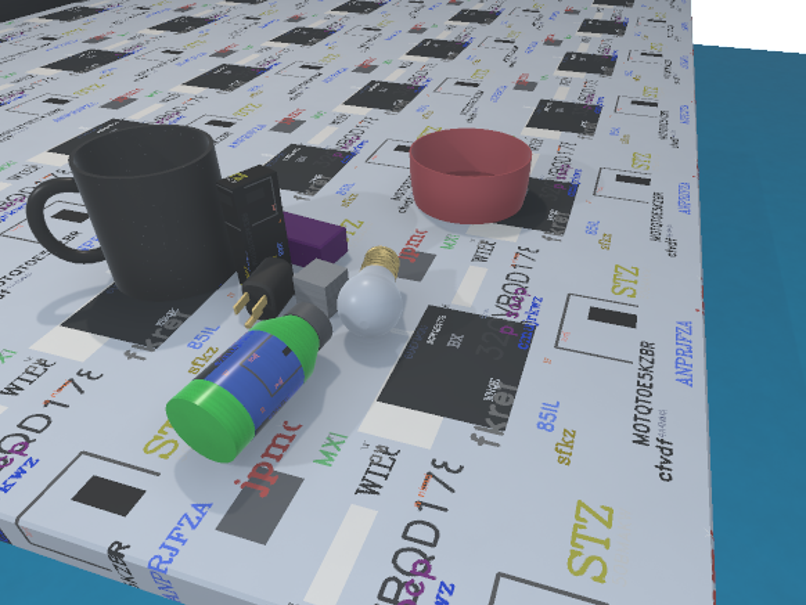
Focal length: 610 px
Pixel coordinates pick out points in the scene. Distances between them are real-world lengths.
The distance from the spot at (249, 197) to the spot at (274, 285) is 6.0cm.
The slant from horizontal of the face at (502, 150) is 88°.
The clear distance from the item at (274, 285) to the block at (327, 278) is 0.5cm.
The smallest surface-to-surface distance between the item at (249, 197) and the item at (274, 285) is 0.6cm.
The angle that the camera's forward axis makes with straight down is 54°.
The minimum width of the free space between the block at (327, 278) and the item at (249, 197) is 3.1cm.
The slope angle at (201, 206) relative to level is 90°.
